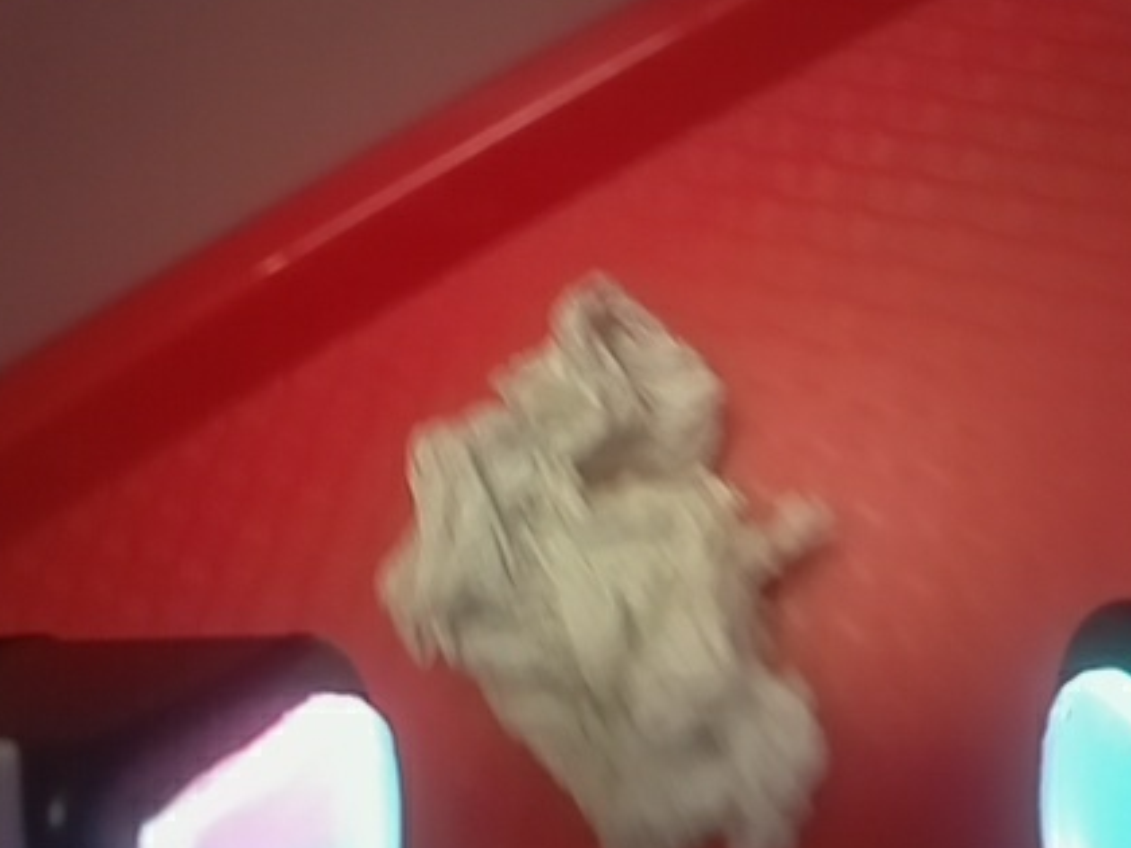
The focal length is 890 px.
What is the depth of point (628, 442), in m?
0.114
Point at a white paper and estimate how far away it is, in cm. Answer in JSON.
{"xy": [583, 563], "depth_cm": 10.5}
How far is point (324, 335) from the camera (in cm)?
14.9
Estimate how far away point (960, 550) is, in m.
0.129
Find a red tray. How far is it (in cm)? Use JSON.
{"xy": [1102, 240], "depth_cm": 14.3}
